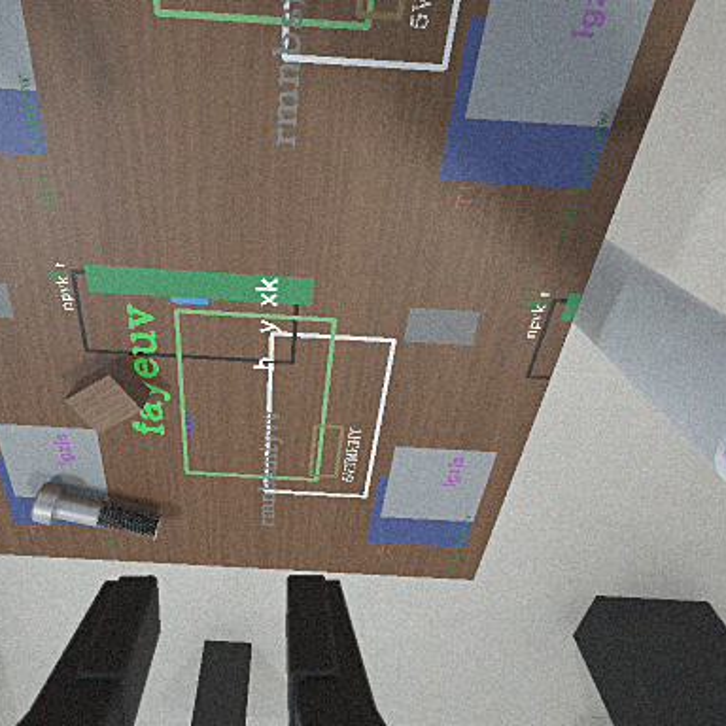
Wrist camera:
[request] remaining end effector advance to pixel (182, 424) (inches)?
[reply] 10.9in
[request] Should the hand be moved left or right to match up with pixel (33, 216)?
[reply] left
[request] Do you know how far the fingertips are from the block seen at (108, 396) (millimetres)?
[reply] 265mm
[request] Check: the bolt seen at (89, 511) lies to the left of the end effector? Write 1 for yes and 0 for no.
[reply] 1
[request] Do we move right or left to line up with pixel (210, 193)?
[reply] left
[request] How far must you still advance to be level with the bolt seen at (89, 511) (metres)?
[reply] 0.280m
